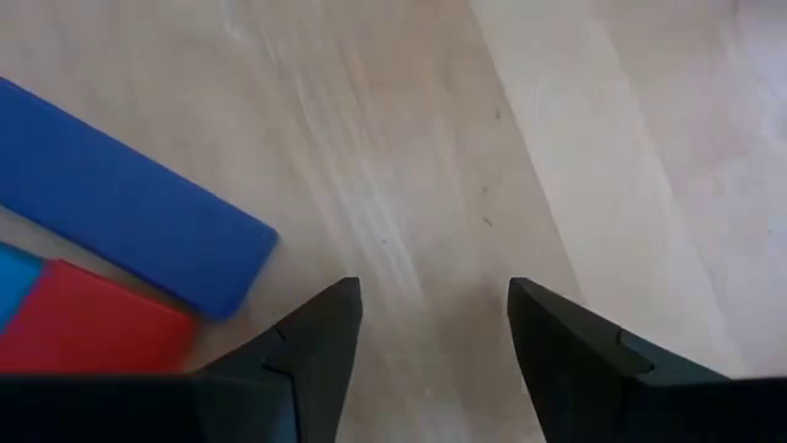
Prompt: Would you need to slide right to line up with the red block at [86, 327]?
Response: No.

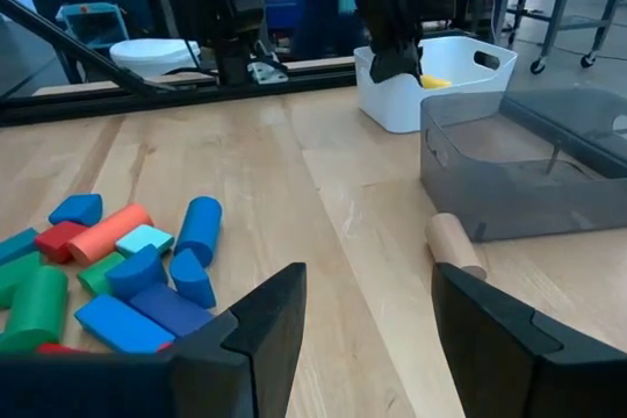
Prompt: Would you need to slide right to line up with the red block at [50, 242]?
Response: No.

